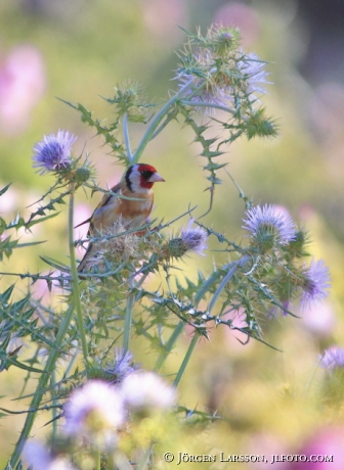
Less than 1200 millimeters between the lens and the white blurred flower at [94, 413]? -> Yes
Check: the green stem at [75, 277] nearer than 2000 millimeters to camera? -> Yes
Find the distance between the pink blurred flower at [146, 390] and the camera. -> Depth: 804 millimeters.
What's farther from the viewpoint: pixel [309, 398] or pixel [67, 139]? -> Pixel [67, 139], I'd say.
In this photo, does pixel [222, 83] lie less than 2000 millimeters from the point the shot was taken from? -> Yes
From this vantage point, how far off is pixel [260, 128]? -> It's about 1066 millimeters away.
